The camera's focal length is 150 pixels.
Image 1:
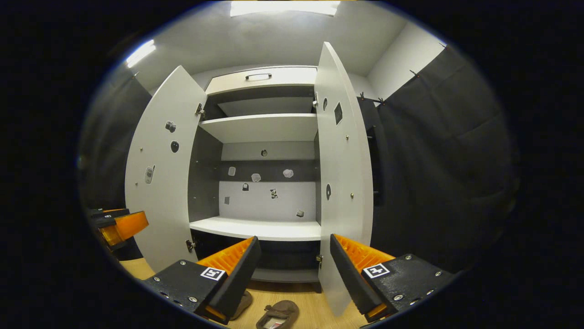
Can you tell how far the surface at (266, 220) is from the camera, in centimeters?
68.1 cm or so.
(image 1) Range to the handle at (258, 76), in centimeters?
Depth: 53.8 cm.
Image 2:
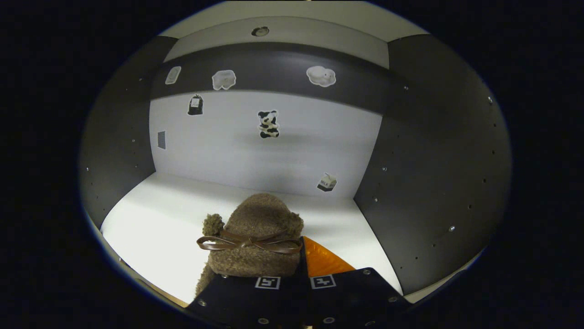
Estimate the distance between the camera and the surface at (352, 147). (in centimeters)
Maybe 26.0 cm.
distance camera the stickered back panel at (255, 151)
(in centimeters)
I'd estimate 25.9 cm.
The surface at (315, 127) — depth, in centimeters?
Close to 24.2 cm.
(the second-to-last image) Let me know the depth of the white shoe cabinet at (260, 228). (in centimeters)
49.7 cm or so.
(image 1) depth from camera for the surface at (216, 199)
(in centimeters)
Roughly 68.3 cm.
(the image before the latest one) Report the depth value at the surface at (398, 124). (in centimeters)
Roughly 85.3 cm.
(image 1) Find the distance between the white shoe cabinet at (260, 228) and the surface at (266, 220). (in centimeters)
About 18.8 cm, straight-line.
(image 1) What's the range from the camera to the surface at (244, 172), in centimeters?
It's roughly 75.1 cm from the lens.
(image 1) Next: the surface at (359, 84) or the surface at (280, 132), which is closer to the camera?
The surface at (280, 132) is closer to the camera.
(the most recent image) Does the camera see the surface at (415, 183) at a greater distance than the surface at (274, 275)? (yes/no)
yes
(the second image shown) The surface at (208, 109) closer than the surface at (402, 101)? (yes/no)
no
